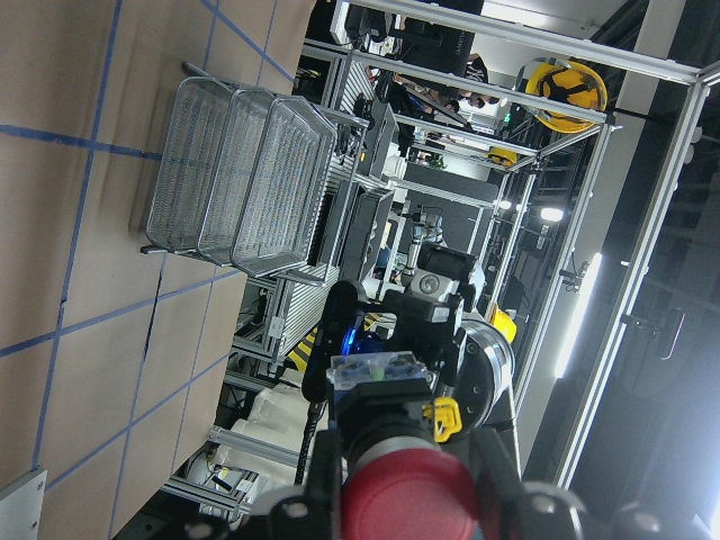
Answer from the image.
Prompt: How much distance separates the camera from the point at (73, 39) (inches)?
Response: 21.2 in

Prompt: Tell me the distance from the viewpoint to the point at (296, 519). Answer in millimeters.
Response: 108 mm

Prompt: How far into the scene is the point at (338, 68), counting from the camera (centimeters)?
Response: 183.0 cm

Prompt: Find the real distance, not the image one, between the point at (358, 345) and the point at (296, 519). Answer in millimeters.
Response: 231 mm

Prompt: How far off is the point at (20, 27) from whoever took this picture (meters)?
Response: 0.471 m

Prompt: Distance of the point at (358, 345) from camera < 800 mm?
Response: yep

